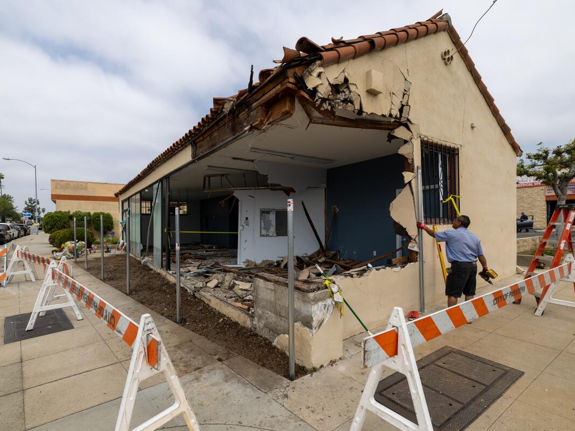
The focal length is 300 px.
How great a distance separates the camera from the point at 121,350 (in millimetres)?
4123

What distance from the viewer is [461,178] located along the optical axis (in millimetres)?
5953

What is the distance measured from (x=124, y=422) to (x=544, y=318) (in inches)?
234

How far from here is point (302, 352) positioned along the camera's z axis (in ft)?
11.4

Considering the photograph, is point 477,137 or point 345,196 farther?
point 345,196

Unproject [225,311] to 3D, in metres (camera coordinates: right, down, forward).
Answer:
(-1.06, 1.64, 5.22)

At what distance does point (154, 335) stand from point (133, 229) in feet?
42.7

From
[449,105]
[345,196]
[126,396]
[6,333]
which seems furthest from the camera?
[345,196]

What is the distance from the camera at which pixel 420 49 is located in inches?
204

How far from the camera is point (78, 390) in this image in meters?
3.15

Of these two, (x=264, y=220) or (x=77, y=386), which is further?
(x=264, y=220)

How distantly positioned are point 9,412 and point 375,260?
5.44 meters

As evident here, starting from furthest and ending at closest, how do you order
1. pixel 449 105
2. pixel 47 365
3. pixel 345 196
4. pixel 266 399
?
1. pixel 345 196
2. pixel 449 105
3. pixel 47 365
4. pixel 266 399

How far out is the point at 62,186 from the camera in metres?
28.6

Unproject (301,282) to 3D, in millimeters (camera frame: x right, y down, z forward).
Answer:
(176, 853, 3882)

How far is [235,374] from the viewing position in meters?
3.35

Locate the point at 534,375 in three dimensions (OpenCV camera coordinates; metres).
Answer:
(2.60, 1.68, 3.14)

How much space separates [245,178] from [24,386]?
7475 millimetres

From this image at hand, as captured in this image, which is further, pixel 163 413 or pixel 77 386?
pixel 77 386

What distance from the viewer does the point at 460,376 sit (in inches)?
124

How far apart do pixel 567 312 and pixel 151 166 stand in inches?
425

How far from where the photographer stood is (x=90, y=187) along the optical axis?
30.2 metres

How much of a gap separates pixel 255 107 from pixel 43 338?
4.67 m
